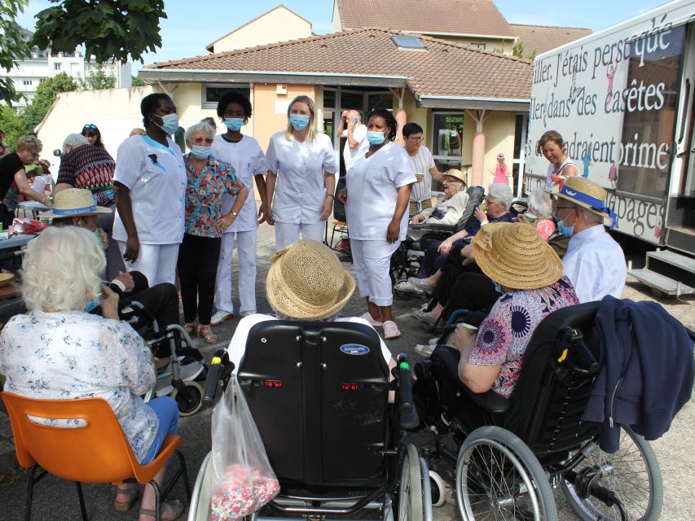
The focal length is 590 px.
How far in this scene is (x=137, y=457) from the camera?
7.49ft

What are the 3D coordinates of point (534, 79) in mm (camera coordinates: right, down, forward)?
(3144, -3057, 10034)

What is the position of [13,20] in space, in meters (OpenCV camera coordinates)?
(-2.47, -1.77, 4.35)

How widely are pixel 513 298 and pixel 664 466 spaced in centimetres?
157

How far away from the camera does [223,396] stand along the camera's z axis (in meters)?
2.19

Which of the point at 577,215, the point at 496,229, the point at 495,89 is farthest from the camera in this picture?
the point at 495,89

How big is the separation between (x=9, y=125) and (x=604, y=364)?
138ft

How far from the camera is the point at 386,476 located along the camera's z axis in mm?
2342

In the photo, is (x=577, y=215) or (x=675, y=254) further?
(x=675, y=254)

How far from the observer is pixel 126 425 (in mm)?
2307

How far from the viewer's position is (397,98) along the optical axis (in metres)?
16.6

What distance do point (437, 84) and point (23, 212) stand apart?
11348 millimetres

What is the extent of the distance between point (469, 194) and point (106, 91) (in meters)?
17.2

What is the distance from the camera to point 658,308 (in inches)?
88.9

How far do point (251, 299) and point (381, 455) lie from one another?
342 cm

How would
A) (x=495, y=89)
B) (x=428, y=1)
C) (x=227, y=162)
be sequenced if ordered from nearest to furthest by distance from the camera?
(x=227, y=162) → (x=495, y=89) → (x=428, y=1)

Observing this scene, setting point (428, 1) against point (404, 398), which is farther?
point (428, 1)

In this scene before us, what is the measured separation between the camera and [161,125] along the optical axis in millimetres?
4416

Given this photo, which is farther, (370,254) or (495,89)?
(495,89)

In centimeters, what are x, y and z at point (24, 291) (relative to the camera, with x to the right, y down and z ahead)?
(-123, 12, 225)

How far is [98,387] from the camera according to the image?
2199 millimetres

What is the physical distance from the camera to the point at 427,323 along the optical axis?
17.6 feet

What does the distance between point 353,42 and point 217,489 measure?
18.1 meters
